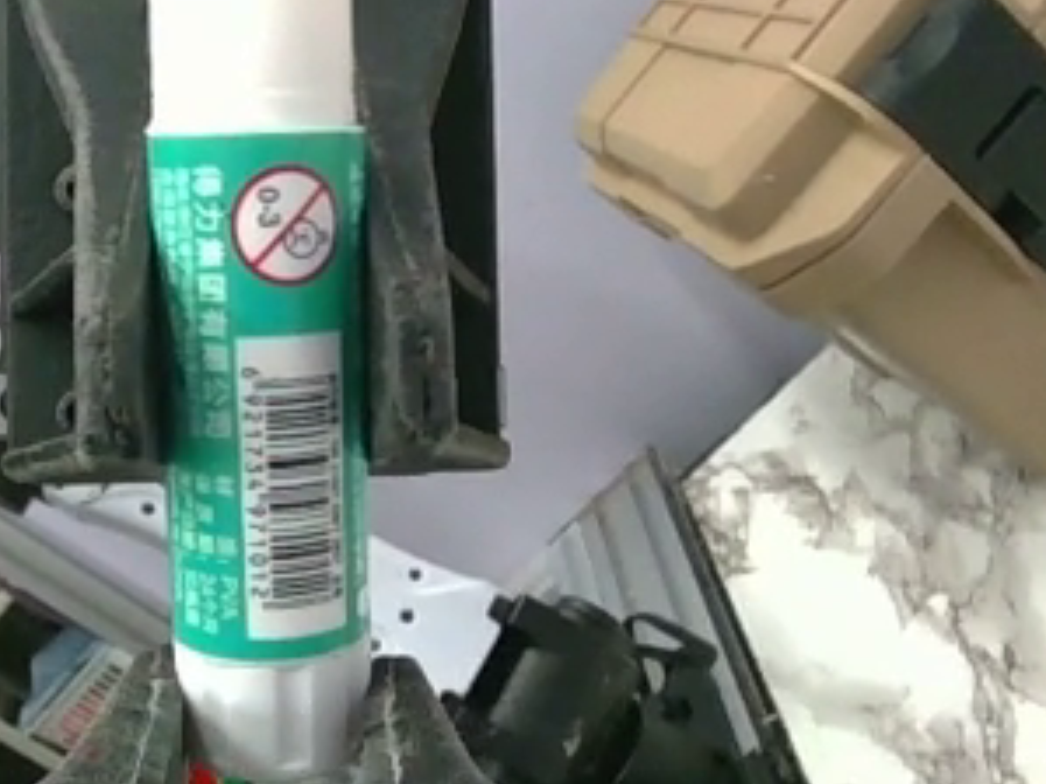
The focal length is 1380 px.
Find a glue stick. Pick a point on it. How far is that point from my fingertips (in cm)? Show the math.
Where the fingertips would meet: at (299, 680), depth ≈ 14.9 cm
Glue stick: at (253, 103), depth ≈ 11.6 cm
Ahead = object depth − fingertip depth = 11.6 − 14.9 = -3.3 cm
Right of the fingertips ≈ -0.3 cm
Down from the fingertips ≈ -5.3 cm
Straight-line distance = √(ahead² + right² + down²) = √((-3.3)² + (-0.3)² + (-5.3)²) = 6.3 cm
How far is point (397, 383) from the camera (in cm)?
11.5
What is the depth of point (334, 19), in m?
0.119
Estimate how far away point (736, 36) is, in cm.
55.2
